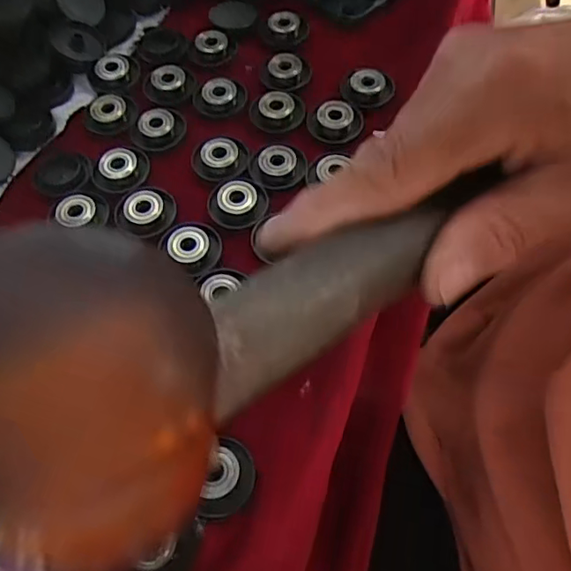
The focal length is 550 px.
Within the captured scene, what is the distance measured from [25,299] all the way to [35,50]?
0.290 metres

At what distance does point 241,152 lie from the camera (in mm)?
323

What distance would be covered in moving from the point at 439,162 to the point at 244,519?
0.162m

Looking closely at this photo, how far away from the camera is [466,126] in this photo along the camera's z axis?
0.150 metres

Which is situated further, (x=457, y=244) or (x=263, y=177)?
(x=263, y=177)

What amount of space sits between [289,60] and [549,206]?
232 mm

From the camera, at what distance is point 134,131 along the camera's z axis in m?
0.324

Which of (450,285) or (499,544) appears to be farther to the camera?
(499,544)

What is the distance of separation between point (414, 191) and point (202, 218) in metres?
0.161

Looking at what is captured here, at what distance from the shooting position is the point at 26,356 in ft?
0.358

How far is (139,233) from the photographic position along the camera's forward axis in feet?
0.965

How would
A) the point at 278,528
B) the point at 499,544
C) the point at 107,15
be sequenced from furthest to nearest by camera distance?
the point at 107,15
the point at 499,544
the point at 278,528

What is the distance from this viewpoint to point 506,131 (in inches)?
5.96

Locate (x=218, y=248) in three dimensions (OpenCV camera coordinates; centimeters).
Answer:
(-3.5, -2.0, 28.9)

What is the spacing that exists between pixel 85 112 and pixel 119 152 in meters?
0.045

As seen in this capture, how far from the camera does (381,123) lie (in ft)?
1.076

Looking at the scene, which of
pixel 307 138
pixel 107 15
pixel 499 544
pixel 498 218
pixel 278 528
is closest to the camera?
pixel 498 218

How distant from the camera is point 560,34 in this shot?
0.155 metres

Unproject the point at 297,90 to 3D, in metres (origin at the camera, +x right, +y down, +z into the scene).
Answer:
(0.007, -0.122, 0.345)

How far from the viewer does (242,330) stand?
13.5 cm

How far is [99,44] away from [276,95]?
127 millimetres

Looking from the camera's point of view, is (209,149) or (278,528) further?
(209,149)

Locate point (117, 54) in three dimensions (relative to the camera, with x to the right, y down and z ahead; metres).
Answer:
(-0.109, -0.150, 0.358)
